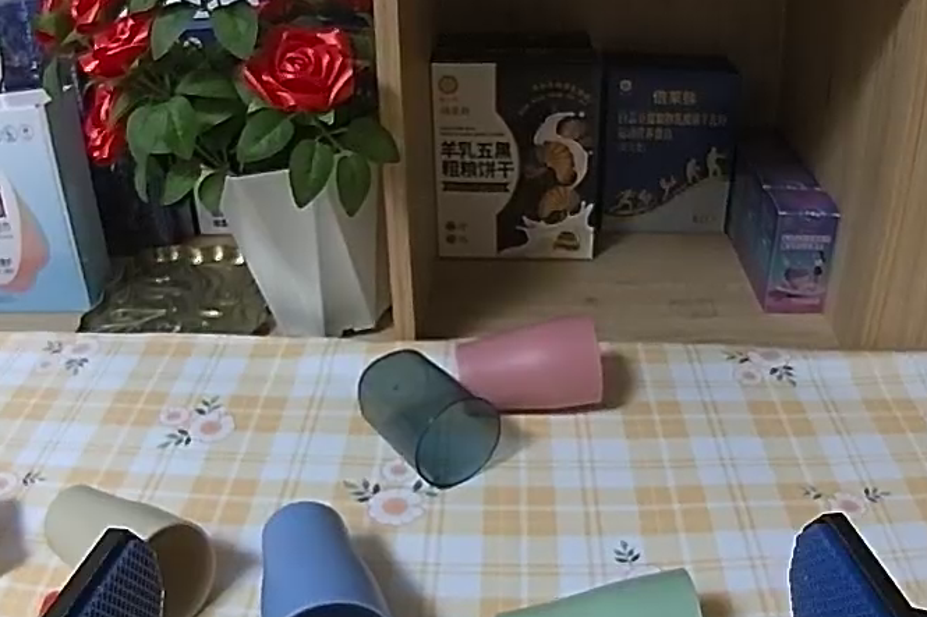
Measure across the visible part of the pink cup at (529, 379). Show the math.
Physical size ≈ 6.5 cm
Edges: (522, 328), (535, 412)
Size in pixels = √((535 − 522)² + (412 − 328)²) = 85 px
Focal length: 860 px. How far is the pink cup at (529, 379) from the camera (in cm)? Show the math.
Distance = focal length × physical size / size in pixels = 860 × 6.5 / 85 = 65.8 cm
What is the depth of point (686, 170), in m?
0.968
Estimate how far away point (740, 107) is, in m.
0.933
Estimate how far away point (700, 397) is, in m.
0.689
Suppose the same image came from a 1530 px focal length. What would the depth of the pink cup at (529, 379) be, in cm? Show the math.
Distance = focal length × physical size / size in pixels = 1530 × 6.5 / 85 = 117.0 cm
